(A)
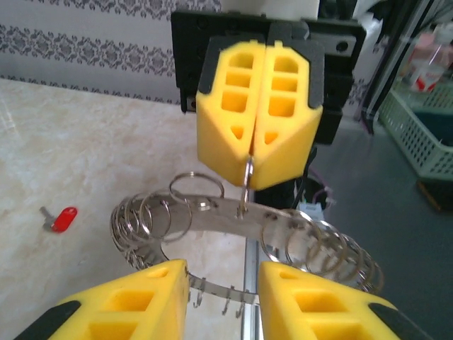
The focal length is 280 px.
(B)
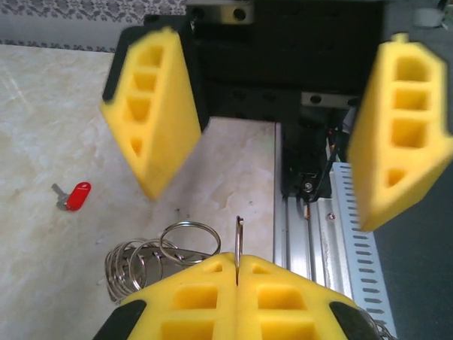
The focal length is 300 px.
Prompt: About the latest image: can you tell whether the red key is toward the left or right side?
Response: left

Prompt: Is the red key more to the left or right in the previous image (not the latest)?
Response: left

